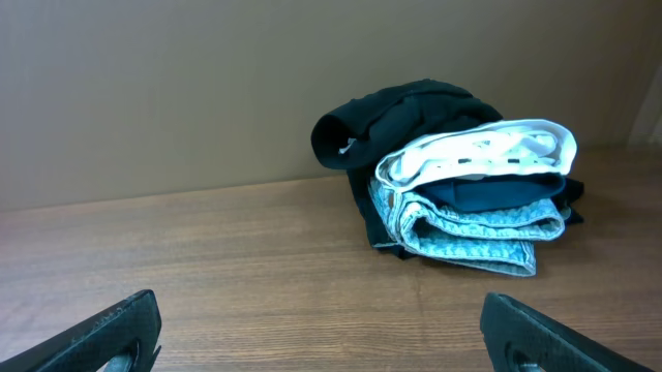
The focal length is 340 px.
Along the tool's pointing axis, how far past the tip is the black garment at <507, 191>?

244 mm.

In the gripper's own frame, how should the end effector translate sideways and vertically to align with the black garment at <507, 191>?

Right: 186 mm; down: 80 mm.

